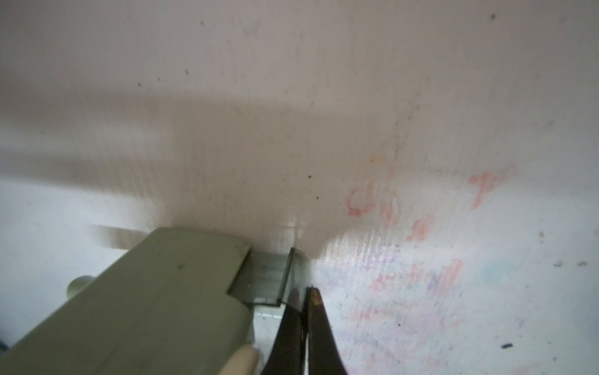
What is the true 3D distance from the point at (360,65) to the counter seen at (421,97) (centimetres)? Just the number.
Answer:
2.7
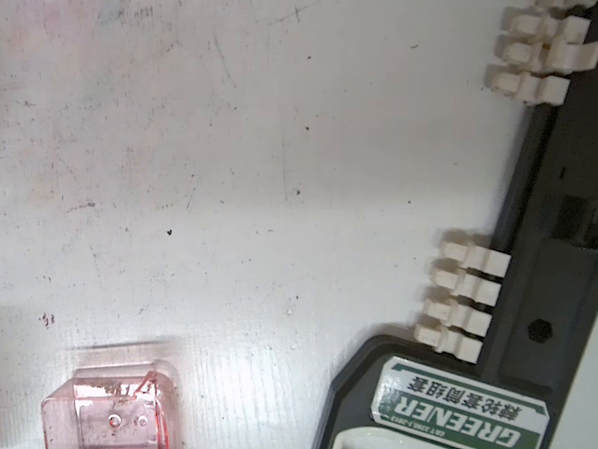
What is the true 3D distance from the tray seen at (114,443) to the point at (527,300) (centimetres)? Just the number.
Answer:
20.0
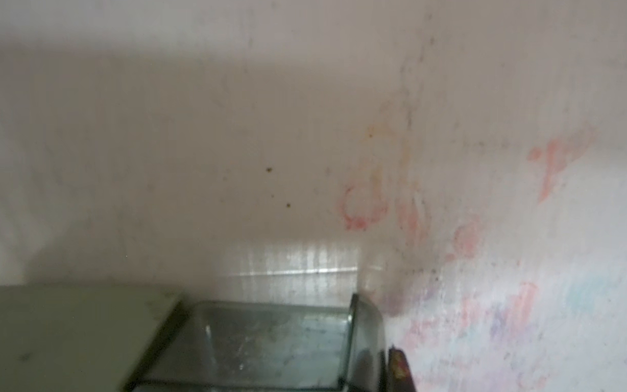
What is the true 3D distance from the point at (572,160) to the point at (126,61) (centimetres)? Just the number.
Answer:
11.2
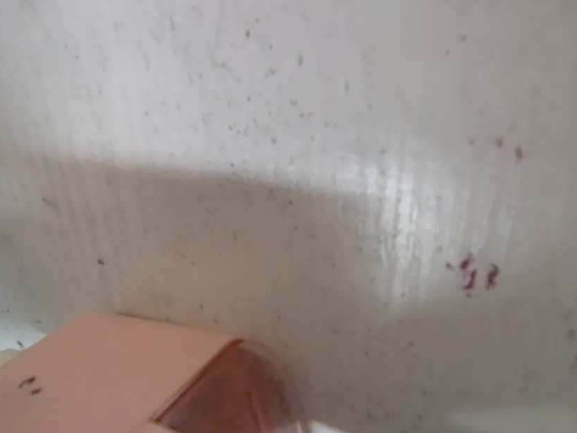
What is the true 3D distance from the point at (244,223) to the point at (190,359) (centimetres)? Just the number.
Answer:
3.4
